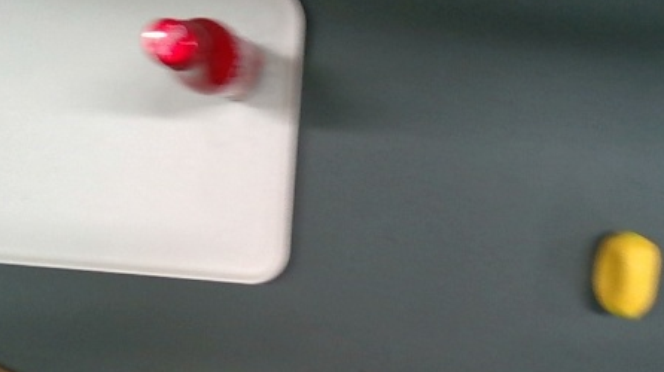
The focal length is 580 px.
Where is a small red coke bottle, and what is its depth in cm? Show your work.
Position in the image: (212, 60)
Endpoints: (184, 81), (219, 24)
Span in the image = √((219 - 184)² + (81 - 24)²) = 67 px
True span ≈ 4.3 cm
Distance from the camera = focal length × true span / span in the image = 580 × 4.3 / 67 = 37.2 cm
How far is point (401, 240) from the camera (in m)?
0.547
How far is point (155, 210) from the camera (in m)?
0.528
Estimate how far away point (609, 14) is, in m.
0.505
